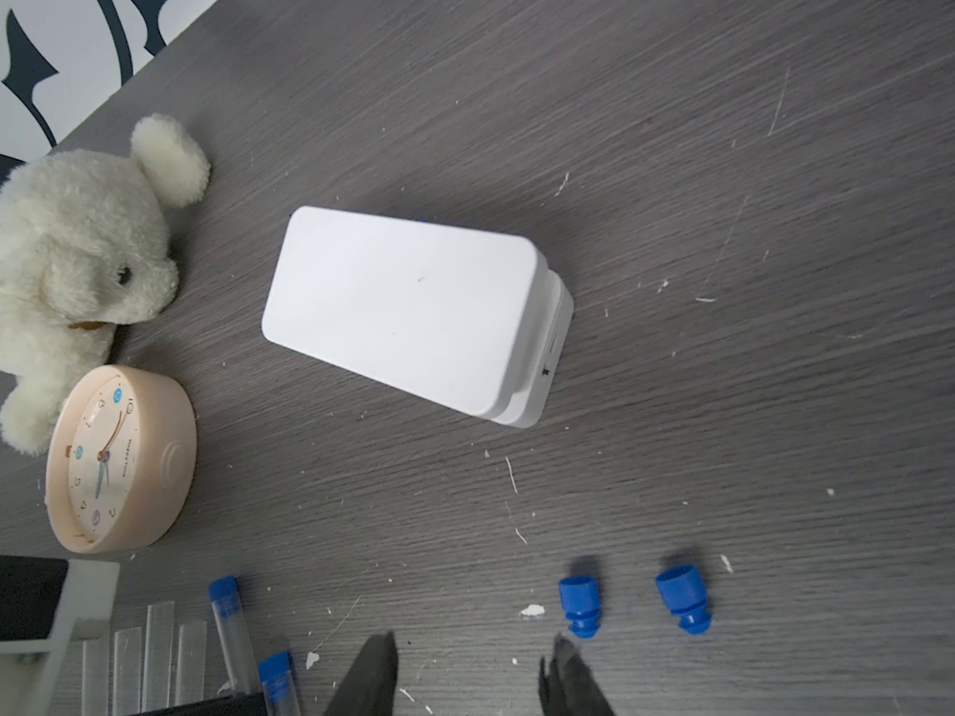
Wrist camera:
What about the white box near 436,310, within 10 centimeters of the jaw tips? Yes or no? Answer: no
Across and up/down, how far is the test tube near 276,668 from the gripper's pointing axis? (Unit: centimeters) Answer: In the gripper's own frame, pointing the fingers straight at the test tube near 276,668 calls for a shift of 11.8 centimeters left and 15.6 centimeters down.
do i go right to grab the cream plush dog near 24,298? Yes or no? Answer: no
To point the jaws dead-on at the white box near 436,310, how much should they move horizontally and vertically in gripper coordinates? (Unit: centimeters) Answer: To line the gripper up with the white box near 436,310 in its own frame, it should move 2.1 centimeters left and 3.3 centimeters up.
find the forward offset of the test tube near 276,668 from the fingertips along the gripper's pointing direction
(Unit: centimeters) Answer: 10.4 centimeters along the approach axis.
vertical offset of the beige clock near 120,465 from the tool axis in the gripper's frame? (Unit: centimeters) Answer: The up/down move of the end effector in its own frame that lines it up with the beige clock near 120,465 is 9.0 centimeters down.
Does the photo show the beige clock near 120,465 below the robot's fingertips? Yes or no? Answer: No.
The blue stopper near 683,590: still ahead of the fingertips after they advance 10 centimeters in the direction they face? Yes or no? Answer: no
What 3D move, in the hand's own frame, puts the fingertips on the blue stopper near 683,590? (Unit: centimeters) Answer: It's 7.3 centimeters right, 4.9 centimeters down and 6.0 centimeters forward in the gripper's frame.
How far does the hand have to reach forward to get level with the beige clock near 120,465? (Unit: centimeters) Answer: Close to 19.3 centimeters.
